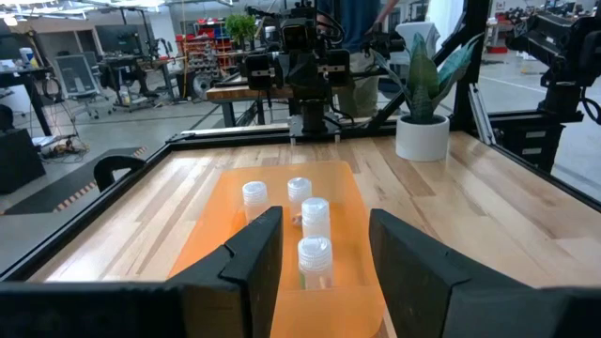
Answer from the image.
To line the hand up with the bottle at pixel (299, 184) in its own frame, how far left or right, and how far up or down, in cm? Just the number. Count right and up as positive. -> (-1.6, -9.9)
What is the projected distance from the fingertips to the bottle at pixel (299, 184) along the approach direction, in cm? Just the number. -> 27.8
